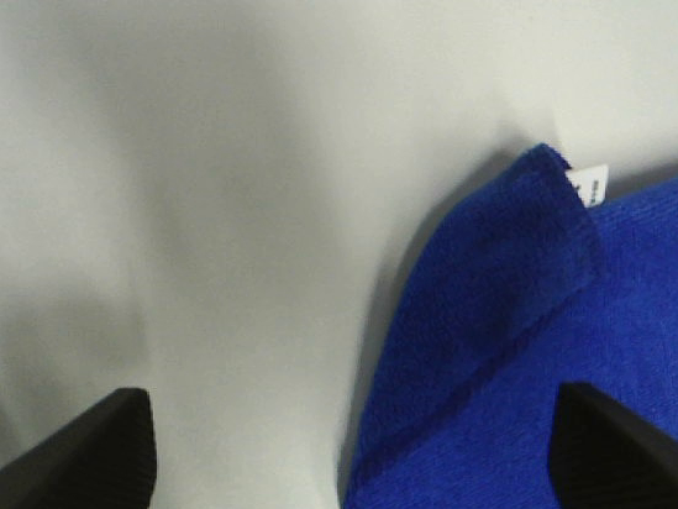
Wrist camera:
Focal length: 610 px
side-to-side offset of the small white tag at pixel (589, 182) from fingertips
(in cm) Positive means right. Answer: 6.2
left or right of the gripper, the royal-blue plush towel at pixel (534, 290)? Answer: right
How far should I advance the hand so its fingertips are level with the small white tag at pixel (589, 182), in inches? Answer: 2.1
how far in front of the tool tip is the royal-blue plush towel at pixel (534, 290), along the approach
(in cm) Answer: 3.4
